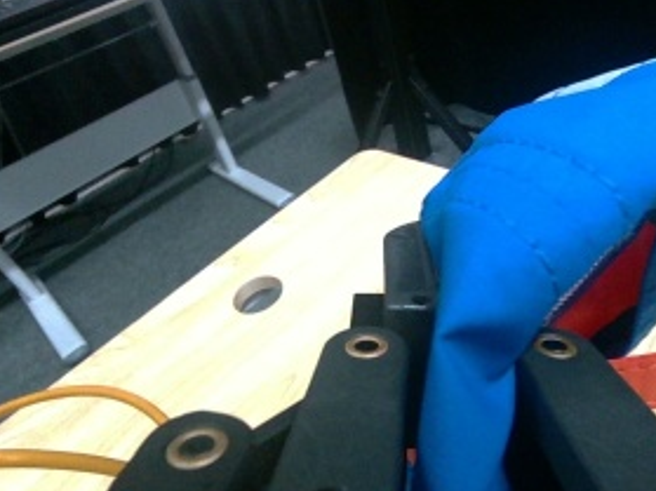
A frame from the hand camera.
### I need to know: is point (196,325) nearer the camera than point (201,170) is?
yes

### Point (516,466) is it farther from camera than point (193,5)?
no

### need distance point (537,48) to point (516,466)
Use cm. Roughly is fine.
The distance is about 136cm.

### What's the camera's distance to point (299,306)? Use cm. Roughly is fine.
Looks like 48cm.

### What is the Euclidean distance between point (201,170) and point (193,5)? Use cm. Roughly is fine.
Best guess: 65cm.

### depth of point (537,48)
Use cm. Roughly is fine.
Estimated at 123cm.

